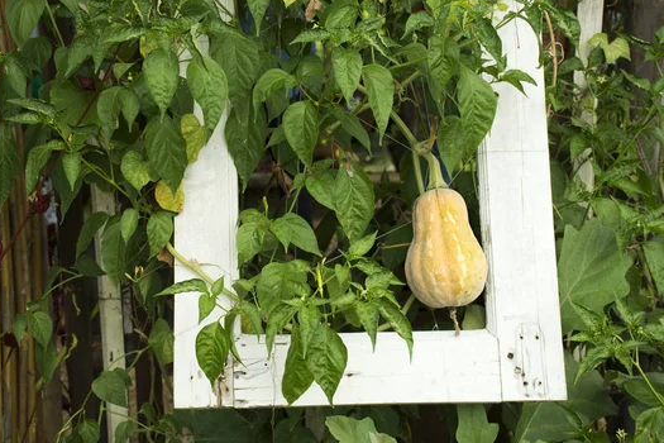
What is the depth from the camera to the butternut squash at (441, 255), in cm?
140.9
